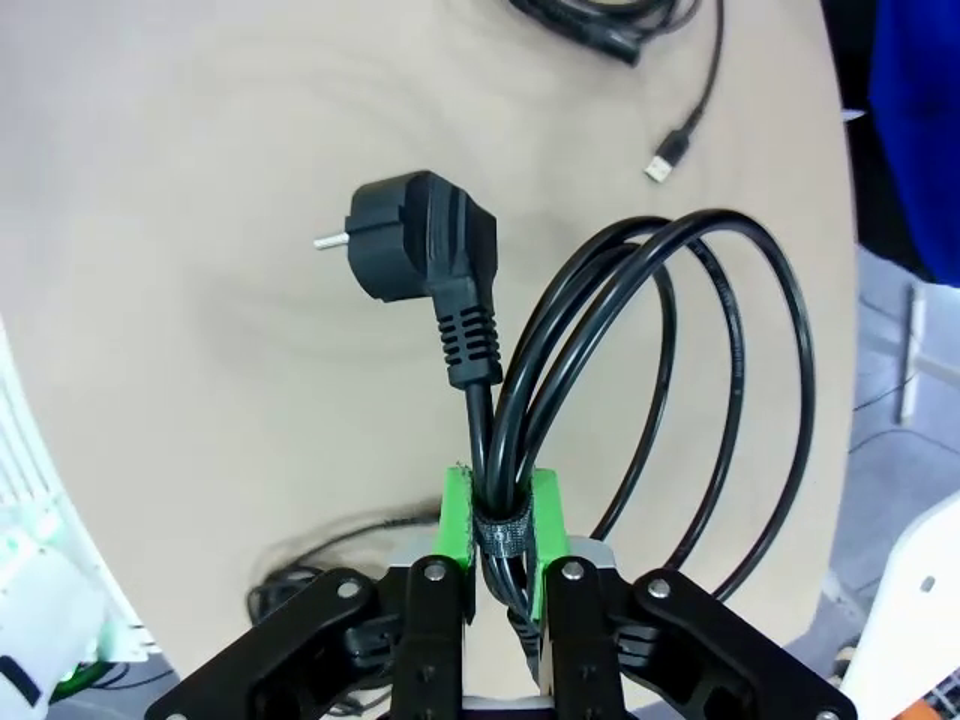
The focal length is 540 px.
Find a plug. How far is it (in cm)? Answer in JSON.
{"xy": [417, 239], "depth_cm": 13.4}
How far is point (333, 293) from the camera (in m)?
0.287
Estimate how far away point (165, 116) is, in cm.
24.1
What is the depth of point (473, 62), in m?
0.258
